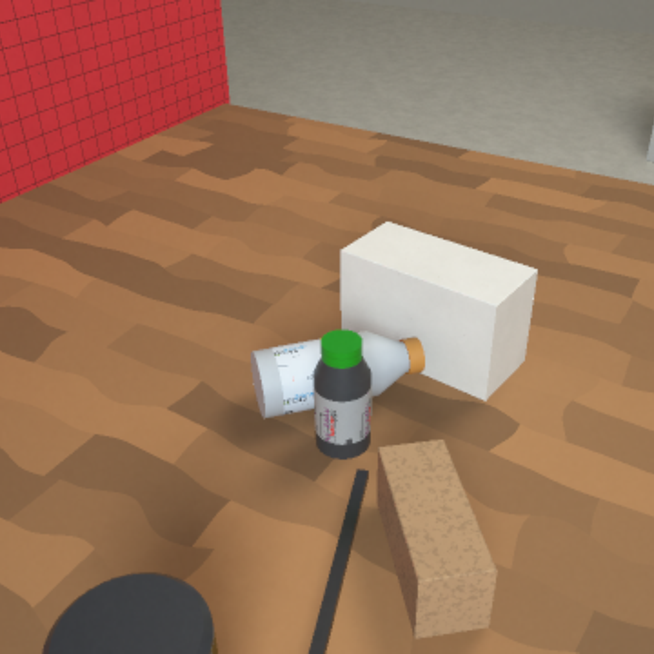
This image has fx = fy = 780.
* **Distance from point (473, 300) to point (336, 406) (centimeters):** 13.8 cm
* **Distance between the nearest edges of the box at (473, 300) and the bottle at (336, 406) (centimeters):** 8.7 cm
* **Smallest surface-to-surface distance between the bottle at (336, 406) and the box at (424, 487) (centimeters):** 4.8 cm
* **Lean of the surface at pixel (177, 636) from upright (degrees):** 90 degrees
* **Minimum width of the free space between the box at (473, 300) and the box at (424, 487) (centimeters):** 11.4 cm
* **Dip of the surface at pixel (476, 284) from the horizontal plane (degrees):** 0 degrees
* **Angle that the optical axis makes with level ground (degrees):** 34 degrees
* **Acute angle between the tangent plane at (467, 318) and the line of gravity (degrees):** 0 degrees
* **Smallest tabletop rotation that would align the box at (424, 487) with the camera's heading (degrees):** 8 degrees
